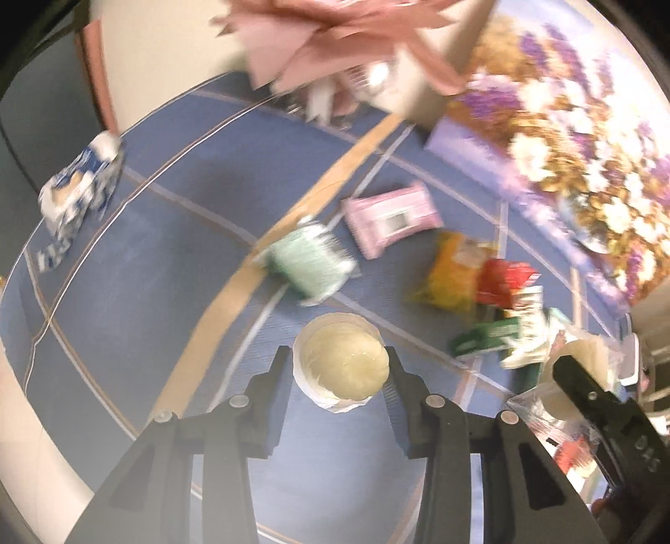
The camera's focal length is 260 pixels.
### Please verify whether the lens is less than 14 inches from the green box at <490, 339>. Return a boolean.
true

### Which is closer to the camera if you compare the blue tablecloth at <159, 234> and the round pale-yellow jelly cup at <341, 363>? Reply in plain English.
Pretty sure it's the round pale-yellow jelly cup.

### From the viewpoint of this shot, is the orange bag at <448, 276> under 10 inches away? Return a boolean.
true

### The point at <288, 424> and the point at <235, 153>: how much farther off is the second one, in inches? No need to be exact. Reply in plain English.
That's about 4 inches.

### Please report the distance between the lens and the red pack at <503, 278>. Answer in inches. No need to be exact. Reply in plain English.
Somewhere near 8 inches.

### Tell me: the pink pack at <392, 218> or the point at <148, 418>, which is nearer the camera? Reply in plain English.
The point at <148, 418>, it seems.

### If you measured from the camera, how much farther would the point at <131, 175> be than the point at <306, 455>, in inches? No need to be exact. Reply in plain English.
Something like 3 inches.

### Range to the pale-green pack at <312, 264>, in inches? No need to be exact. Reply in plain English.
Depth: 8 inches.

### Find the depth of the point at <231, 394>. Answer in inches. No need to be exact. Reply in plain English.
Close to 7 inches.

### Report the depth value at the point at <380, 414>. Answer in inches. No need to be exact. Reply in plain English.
I'd estimate 7 inches.

